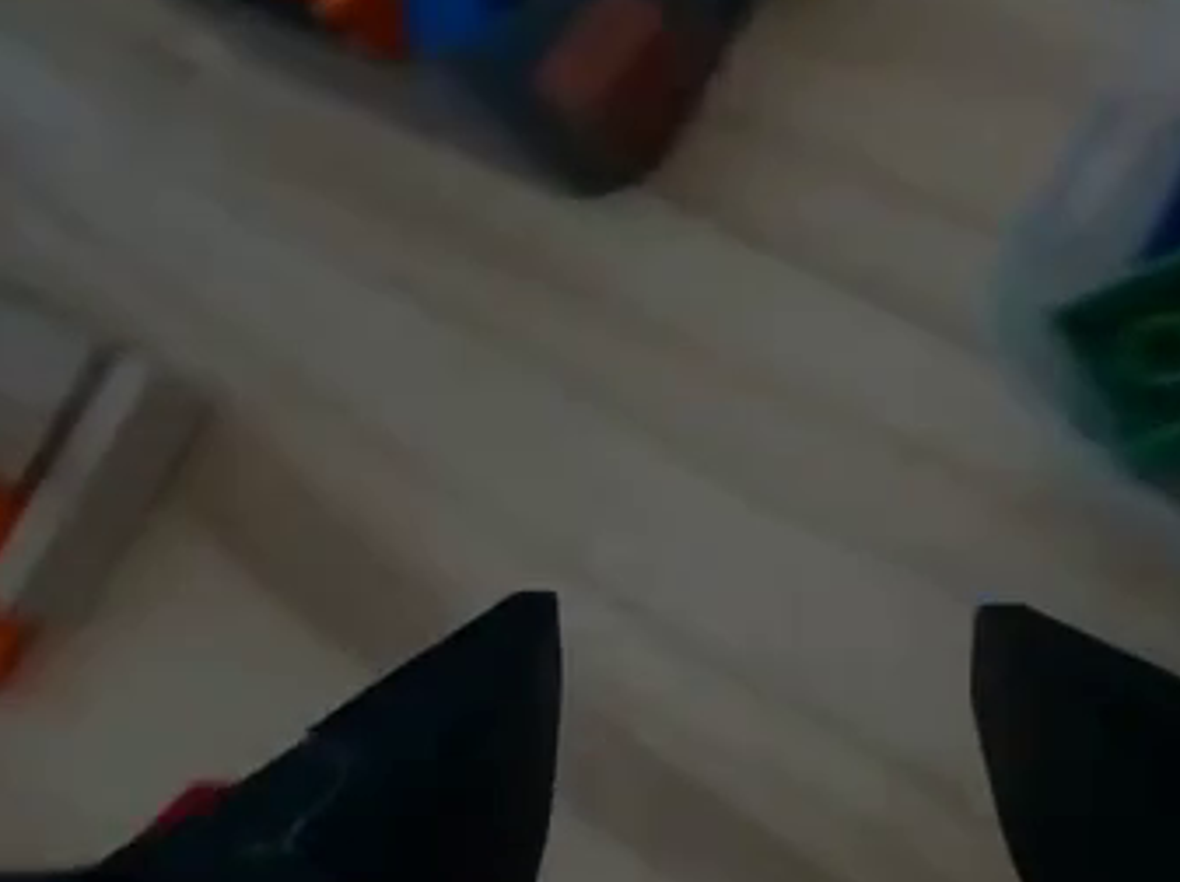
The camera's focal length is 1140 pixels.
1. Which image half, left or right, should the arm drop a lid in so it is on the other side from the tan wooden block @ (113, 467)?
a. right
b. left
a.
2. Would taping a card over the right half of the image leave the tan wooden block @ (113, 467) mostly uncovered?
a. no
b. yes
b.
